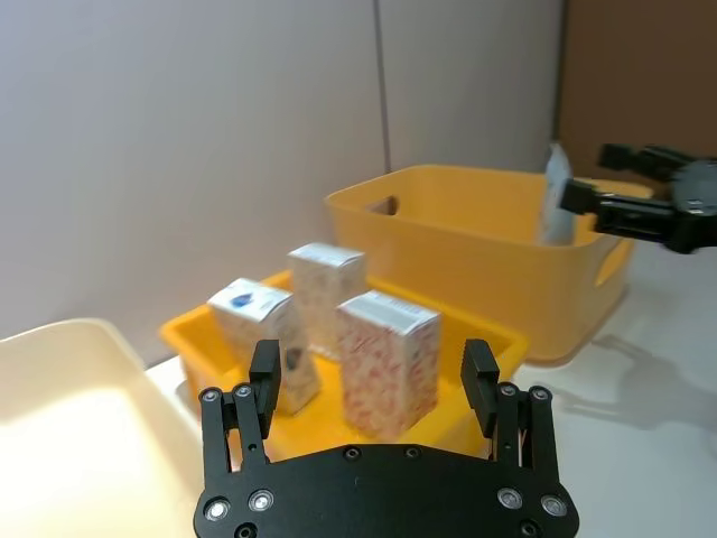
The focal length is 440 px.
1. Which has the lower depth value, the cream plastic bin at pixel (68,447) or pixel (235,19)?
The cream plastic bin at pixel (68,447).
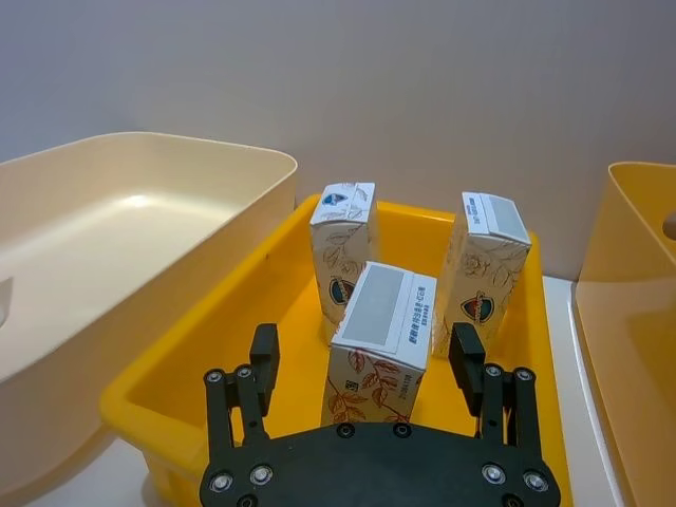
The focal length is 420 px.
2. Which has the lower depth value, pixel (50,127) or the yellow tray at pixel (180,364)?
The yellow tray at pixel (180,364).
